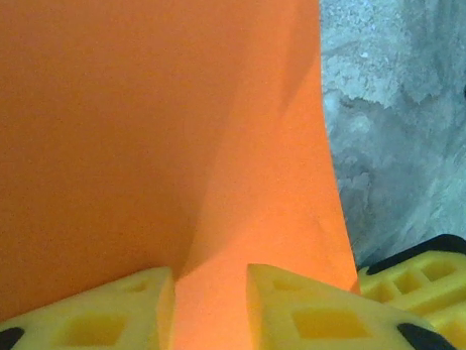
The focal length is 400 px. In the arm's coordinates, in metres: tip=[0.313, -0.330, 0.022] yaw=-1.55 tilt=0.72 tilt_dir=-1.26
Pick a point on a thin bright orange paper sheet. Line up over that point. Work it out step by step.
Thin bright orange paper sheet: at (98, 114)
Spot straight below the gripper: (190, 275)
Error right in the image ~ -0.022 m
Error up in the image ~ 0.043 m
Image right, in the arm's axes = (cos(yaw), sin(yaw)) = (cos(-1.55), sin(-1.55)) = (0.021, -1.000)
Image up, in the arm's axes = (-sin(yaw), cos(yaw)) = (1.000, 0.021)
Move = error right * image right + error up * image up = -0.022 * (0.021, -1.000) + 0.043 * (1.000, 0.021) = (0.043, 0.023) m
Target = tip + move = (0.313, -0.330) + (0.043, 0.023) = (0.356, -0.307) m
Length of the move = sqrt(0.043**2 + 0.023**2) = 0.049 m
Already lined up (within 0.02 m)? 0.049 >= 0.02, so no
